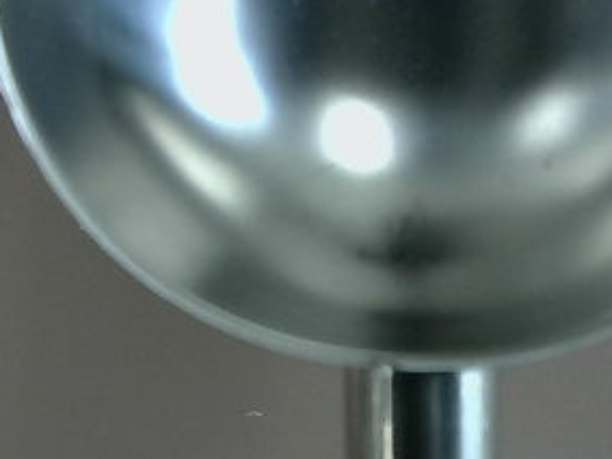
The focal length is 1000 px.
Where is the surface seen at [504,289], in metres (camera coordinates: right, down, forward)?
(0.021, 0.006, 0.105)

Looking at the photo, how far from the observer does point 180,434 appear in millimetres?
389

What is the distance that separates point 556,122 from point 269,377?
284 millimetres

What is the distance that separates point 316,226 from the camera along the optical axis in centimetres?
10.9

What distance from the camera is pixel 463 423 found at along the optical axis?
95 millimetres

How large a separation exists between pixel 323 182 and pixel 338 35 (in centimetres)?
1.8

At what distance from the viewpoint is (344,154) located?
11.3 cm

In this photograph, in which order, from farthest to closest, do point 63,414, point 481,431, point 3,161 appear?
1. point 63,414
2. point 3,161
3. point 481,431

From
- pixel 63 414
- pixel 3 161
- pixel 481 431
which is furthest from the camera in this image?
pixel 63 414

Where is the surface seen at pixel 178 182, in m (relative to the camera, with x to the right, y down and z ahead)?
(-0.014, -0.005, 0.110)

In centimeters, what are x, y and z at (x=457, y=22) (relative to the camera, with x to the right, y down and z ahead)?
(1.7, -2.4, 11.5)

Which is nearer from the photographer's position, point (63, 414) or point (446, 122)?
point (446, 122)

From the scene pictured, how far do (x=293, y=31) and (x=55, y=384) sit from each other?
0.970ft

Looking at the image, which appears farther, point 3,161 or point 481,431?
point 3,161

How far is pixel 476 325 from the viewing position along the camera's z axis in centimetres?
10.3

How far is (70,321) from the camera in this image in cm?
37.8

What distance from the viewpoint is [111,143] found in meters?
0.110

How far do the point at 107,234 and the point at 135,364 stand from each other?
28.7cm

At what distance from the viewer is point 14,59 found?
108 millimetres

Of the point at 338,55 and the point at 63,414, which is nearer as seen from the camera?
the point at 338,55

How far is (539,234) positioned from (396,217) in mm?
15

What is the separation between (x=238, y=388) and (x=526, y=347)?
0.959ft

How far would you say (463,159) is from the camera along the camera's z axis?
111 millimetres
